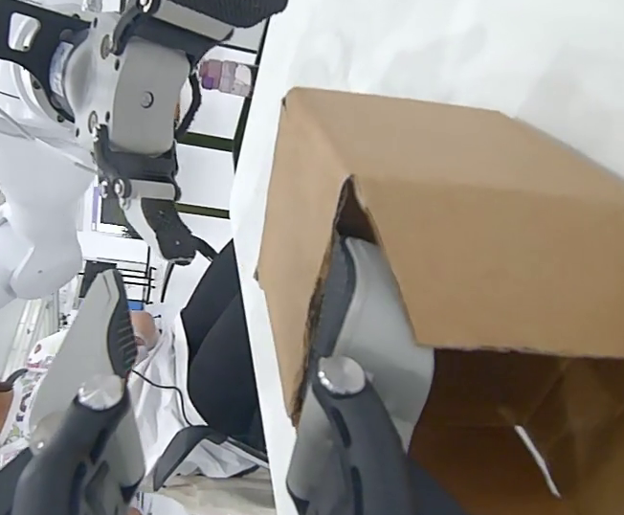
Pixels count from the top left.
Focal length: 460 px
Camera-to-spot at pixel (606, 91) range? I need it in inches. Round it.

~6in

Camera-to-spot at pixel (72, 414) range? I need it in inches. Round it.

~3in

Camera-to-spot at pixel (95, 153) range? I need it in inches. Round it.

~9in

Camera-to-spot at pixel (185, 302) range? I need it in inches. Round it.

~38in

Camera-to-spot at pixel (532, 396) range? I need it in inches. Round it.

~6in

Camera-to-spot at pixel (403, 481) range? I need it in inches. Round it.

~3in

